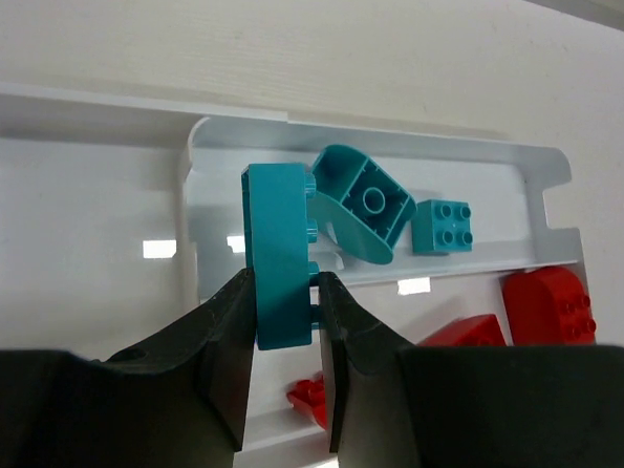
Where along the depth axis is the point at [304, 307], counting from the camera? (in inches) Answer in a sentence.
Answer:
The point at [304, 307] is at a depth of 5.6 in.
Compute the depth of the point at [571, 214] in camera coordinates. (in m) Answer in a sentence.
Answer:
The point at [571, 214] has a depth from the camera of 0.337 m.
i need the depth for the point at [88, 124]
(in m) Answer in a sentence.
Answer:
The z-distance from the camera to the point at [88, 124] is 0.172 m.
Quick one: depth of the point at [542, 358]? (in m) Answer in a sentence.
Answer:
In camera coordinates, the point at [542, 358] has a depth of 0.034 m.
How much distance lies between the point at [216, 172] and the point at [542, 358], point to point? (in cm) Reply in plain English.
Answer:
Straight-line distance, the point at [216, 172] to the point at [542, 358]: 19.5 cm.
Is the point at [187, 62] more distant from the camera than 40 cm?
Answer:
Nope.
